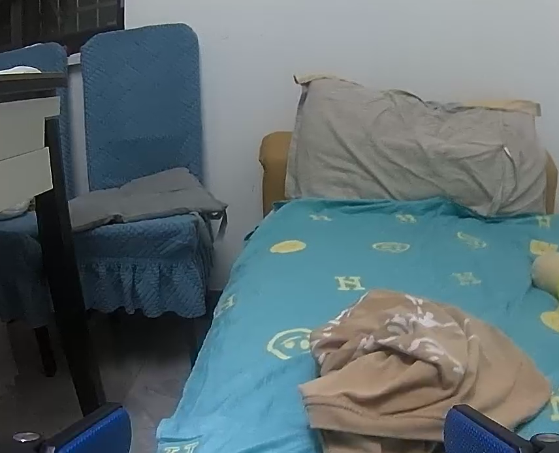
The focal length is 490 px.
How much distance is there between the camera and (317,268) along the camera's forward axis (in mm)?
830

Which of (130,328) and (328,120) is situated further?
(130,328)

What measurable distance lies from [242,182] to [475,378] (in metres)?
1.145

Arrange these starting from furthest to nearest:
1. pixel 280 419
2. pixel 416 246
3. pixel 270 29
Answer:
pixel 270 29
pixel 416 246
pixel 280 419

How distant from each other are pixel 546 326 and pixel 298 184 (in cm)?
74.0

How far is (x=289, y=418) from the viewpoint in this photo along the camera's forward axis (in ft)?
1.435

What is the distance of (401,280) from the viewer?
2.512 feet

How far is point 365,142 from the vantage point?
116.5 cm

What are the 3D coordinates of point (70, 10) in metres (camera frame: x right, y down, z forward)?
(-0.695, -0.749, 1.425)

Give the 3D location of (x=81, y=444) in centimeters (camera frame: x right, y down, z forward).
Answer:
(-4.7, 5.0, 10.0)

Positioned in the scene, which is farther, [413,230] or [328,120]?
[328,120]

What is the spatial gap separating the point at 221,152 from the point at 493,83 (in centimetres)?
83.5

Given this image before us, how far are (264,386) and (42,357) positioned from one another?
96.3 cm

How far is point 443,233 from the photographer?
1011 mm

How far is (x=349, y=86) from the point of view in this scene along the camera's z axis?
1.228 meters

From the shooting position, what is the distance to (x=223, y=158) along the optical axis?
1.443 m

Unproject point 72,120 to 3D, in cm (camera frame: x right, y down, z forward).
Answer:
(-64.8, -35.0, 141.7)

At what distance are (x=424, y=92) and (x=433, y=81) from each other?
4.4cm

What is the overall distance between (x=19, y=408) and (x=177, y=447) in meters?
0.876

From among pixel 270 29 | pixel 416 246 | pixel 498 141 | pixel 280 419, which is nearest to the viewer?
pixel 280 419

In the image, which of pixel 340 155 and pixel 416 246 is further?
pixel 340 155

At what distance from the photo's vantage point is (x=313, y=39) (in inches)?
52.30

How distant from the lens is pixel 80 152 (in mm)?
1444
